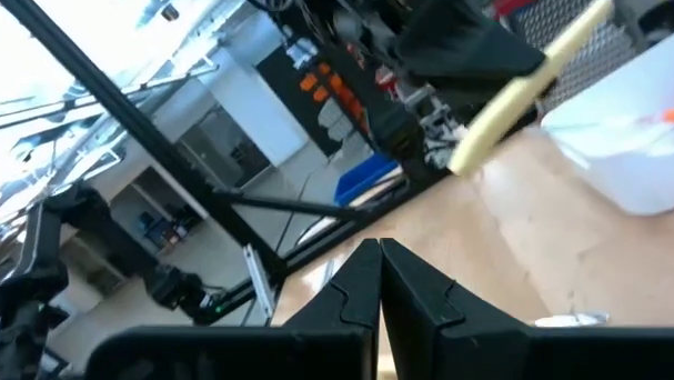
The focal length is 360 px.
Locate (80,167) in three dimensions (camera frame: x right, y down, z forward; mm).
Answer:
(-3233, -287, 4540)

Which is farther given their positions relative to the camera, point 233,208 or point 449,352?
point 233,208

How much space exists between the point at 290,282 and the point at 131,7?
4.236 meters

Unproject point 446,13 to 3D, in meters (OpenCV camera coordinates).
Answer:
(0.067, -0.107, 0.217)

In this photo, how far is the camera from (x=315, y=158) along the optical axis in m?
4.968

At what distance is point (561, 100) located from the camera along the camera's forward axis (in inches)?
19.21

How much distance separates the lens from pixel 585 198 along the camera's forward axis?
393 mm

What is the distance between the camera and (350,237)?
0.723 metres

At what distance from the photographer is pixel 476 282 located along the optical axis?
15.91 inches

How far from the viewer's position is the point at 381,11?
237 mm

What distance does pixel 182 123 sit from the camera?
482.9 centimetres

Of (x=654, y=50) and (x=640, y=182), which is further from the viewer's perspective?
(x=654, y=50)

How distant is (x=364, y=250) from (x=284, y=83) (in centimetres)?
476.4

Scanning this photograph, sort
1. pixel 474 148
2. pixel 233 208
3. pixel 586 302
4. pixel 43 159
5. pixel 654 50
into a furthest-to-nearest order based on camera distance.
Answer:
pixel 43 159
pixel 233 208
pixel 654 50
pixel 586 302
pixel 474 148

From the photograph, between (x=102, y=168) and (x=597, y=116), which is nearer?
(x=597, y=116)

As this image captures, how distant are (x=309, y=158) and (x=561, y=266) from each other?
467.3cm

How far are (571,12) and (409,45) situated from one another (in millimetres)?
351

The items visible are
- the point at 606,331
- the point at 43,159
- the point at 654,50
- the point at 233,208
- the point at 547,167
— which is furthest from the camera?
the point at 43,159

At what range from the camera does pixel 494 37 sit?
20.4 centimetres

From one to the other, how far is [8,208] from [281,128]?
338.7 cm

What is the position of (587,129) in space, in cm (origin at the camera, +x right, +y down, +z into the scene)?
(26.8, -6.5, 37.9)

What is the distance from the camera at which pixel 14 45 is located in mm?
3298

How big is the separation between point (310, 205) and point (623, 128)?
502 millimetres
